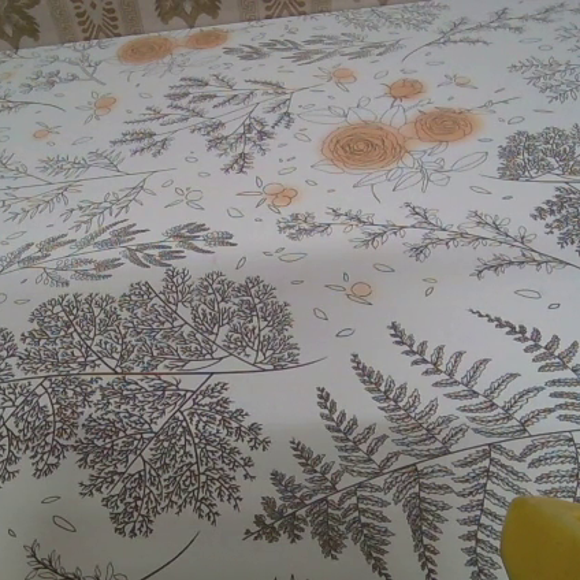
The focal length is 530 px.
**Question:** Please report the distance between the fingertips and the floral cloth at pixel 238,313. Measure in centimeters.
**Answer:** 11.8 cm.

